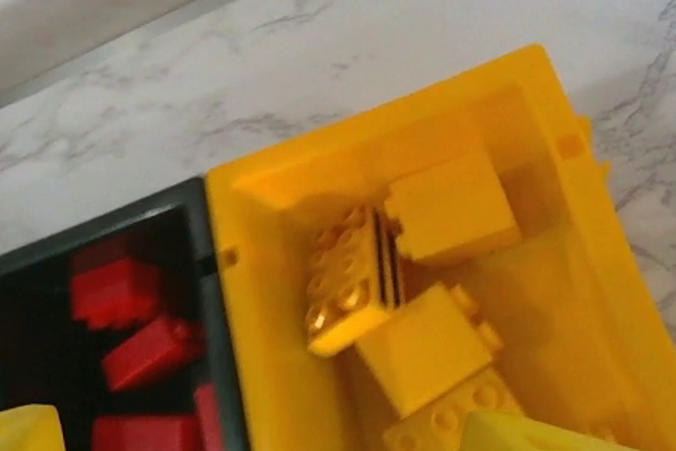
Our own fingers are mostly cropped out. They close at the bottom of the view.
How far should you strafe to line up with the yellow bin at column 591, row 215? right 3.5 inches
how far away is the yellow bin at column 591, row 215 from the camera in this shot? 6.6 inches
